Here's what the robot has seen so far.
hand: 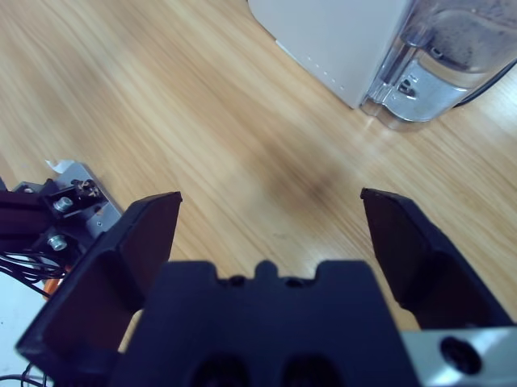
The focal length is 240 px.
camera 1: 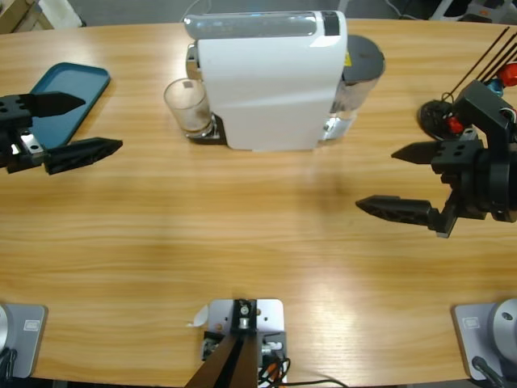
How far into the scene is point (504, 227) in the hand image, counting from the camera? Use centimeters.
23.0 centimeters

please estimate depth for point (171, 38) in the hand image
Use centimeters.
29.7 centimeters

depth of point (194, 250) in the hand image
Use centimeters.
26.5 centimeters

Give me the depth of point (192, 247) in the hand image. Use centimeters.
26.6 centimeters

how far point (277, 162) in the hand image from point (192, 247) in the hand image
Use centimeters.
13.3 centimeters

